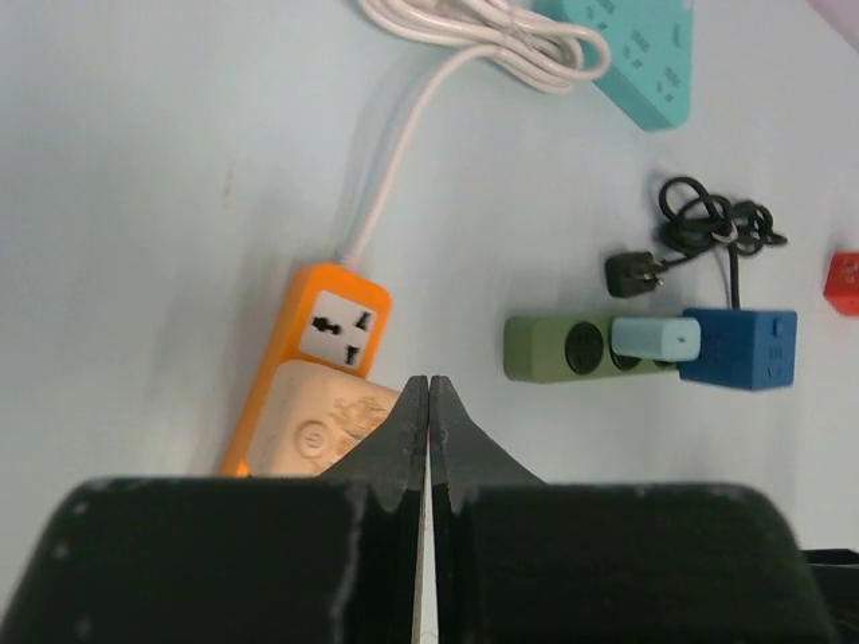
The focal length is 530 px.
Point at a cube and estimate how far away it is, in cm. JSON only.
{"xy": [746, 345], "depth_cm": 37.4}
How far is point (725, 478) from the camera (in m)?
0.51
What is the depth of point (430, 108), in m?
0.33
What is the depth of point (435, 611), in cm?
7.0
